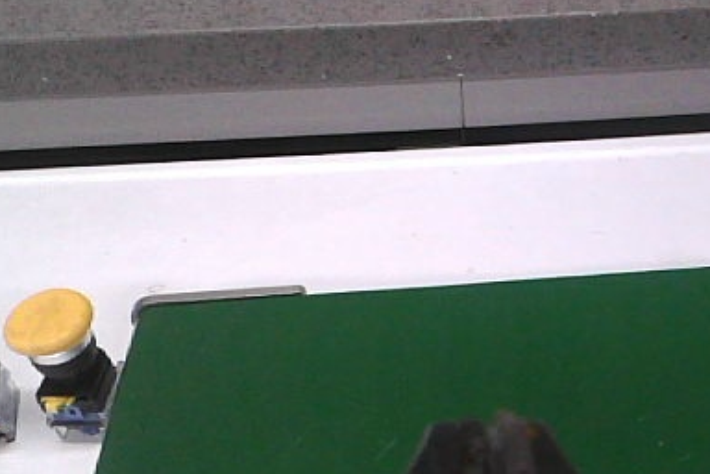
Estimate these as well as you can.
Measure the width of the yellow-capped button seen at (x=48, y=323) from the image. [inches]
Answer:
About 1.5 inches.
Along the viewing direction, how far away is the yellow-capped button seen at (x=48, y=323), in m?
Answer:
I'd estimate 0.408 meters.
